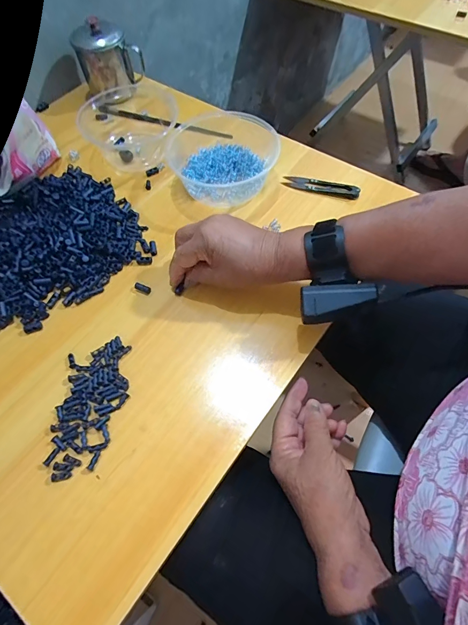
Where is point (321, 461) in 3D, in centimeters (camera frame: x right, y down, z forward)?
(7.4, 12.7, 29.7)

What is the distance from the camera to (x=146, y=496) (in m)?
0.30

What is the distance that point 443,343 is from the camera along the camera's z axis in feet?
1.30

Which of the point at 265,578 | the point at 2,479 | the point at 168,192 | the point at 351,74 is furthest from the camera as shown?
the point at 351,74

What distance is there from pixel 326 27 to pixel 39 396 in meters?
1.29

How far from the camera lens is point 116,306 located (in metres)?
0.40

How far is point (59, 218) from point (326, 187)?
34.4 cm

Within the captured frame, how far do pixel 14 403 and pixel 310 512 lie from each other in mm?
298

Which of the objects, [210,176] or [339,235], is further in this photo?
[210,176]

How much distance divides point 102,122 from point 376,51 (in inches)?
31.77

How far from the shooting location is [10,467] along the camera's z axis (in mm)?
321

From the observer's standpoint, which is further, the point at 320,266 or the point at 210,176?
the point at 210,176

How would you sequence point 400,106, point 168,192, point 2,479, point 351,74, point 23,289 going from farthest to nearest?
point 351,74, point 400,106, point 168,192, point 23,289, point 2,479

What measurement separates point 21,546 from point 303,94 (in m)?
1.35

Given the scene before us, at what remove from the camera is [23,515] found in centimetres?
30.3

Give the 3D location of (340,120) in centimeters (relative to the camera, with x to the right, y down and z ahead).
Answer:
(35.5, -64.1, 116.6)

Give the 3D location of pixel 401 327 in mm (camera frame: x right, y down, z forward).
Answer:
(199, 18, 414)

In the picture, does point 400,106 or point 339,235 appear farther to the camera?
point 400,106

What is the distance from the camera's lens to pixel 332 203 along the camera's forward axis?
46.9cm

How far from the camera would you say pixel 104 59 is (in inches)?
21.01

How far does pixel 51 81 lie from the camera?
58.3 centimetres

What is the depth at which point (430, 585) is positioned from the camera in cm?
24.0

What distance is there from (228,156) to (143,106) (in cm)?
20.7
